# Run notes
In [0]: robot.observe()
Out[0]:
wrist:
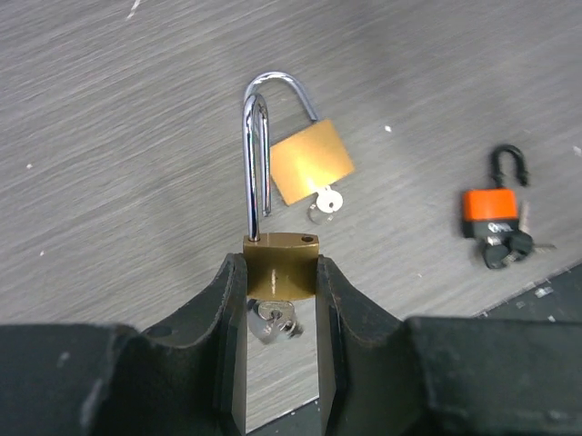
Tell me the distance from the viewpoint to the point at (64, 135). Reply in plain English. Roughly 11.5 in.
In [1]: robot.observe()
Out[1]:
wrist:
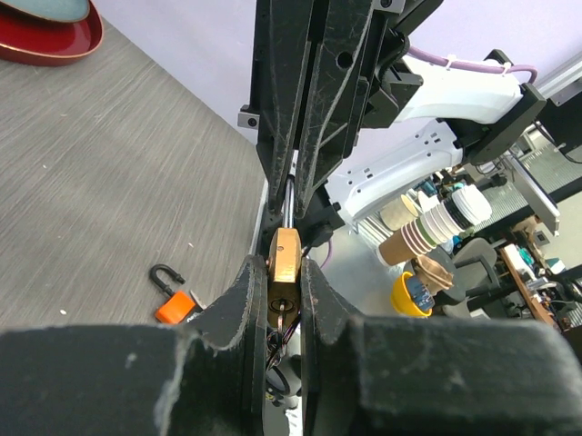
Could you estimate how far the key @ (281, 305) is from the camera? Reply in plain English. 4.9 in or so.
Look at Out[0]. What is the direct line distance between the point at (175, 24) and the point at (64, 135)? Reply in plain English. My estimate is 5.2 in.
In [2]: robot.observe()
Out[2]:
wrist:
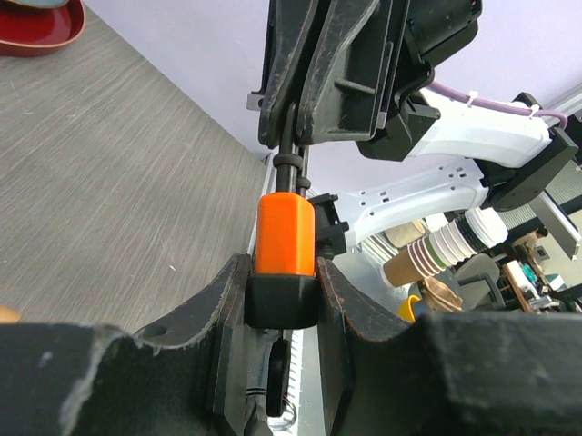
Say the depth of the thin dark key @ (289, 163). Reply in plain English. It's 5.1 in away.
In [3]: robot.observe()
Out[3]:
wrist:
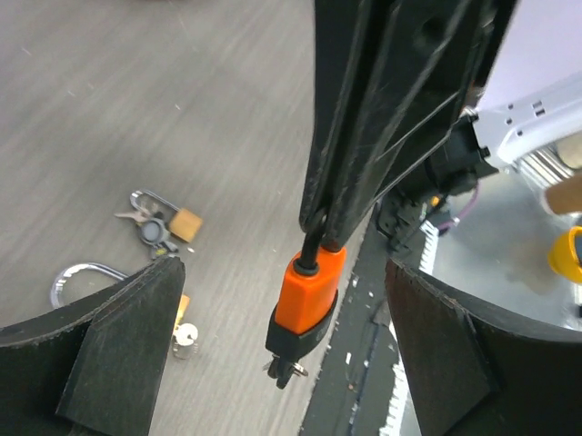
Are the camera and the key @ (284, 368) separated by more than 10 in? no
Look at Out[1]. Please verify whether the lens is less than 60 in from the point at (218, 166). yes
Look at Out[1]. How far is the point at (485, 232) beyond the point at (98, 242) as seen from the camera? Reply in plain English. I'd say 148.0 in.
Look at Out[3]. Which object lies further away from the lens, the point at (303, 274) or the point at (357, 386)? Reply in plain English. The point at (357, 386) is further away.
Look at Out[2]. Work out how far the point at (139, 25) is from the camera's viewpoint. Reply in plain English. I'd estimate 24.0 in.
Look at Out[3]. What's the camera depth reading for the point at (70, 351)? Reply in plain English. Maybe 2.8 in.
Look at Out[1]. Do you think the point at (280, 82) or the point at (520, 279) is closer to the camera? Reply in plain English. The point at (280, 82) is nearer.
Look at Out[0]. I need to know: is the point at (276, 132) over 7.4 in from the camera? yes
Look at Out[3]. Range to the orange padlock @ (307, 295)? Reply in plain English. It's roughly 5.5 in from the lens.
